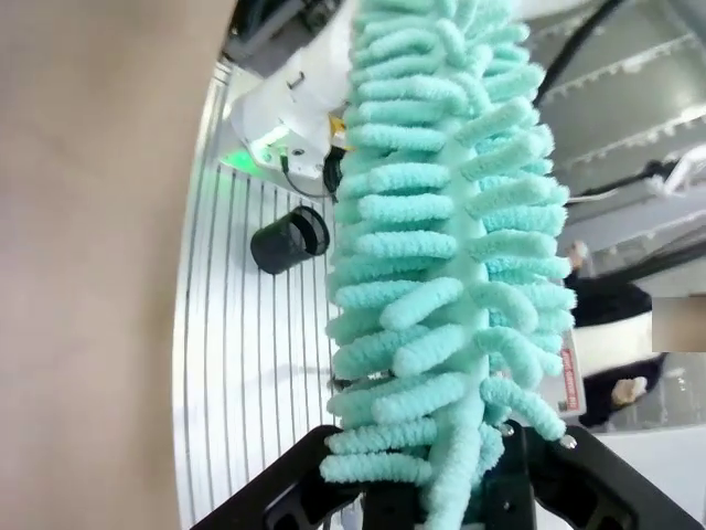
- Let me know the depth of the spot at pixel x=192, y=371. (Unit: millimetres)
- From the viewpoint of this photo, the spot at pixel x=192, y=371 is 559 millimetres away.
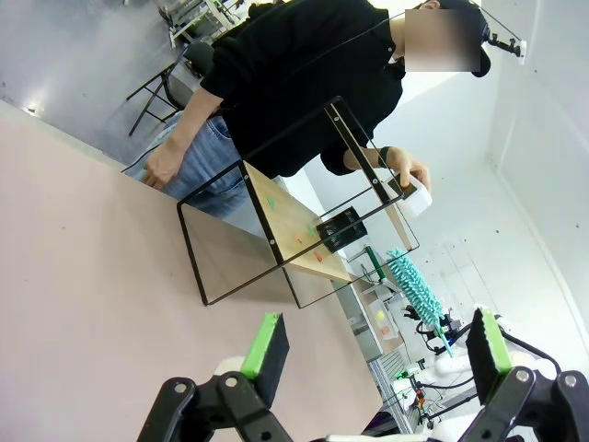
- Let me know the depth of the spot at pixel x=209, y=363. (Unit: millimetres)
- From the viewpoint of this photo, the spot at pixel x=209, y=363 is 580 millimetres away.
